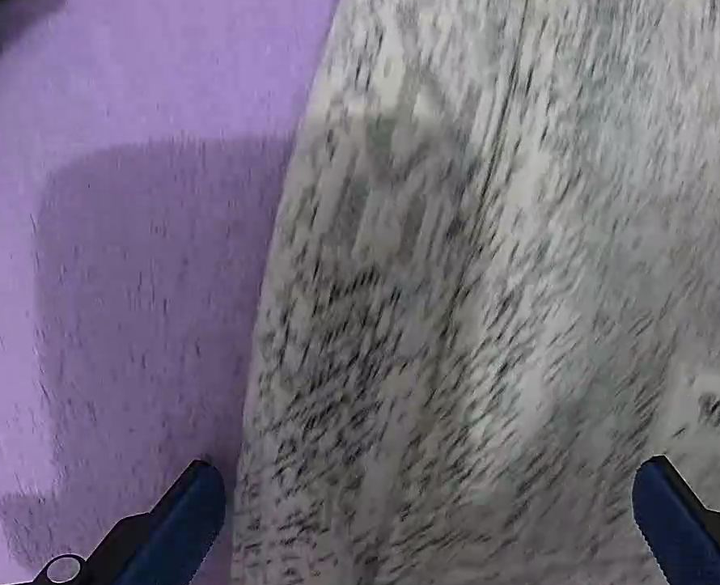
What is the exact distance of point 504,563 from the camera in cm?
12.5

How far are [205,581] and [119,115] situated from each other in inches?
4.59

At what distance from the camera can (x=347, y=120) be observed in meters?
0.102

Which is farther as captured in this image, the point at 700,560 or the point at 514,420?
the point at 514,420

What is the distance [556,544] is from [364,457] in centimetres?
7.4

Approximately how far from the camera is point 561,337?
0.388 ft

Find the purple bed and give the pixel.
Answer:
[28,260]

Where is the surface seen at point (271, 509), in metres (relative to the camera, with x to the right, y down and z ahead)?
(-0.021, 0.048, 0.104)

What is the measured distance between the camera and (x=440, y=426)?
113 millimetres

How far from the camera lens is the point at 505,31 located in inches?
4.33

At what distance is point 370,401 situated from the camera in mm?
107

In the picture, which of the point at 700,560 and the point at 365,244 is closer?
the point at 700,560

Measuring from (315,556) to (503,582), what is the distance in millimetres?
63

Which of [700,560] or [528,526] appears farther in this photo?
[528,526]

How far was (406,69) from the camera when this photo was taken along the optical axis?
0.104 metres

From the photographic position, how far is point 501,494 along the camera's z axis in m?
0.120

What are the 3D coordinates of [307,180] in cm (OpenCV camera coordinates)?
(-1.1, -2.3, 10.1)

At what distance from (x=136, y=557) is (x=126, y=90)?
97 mm
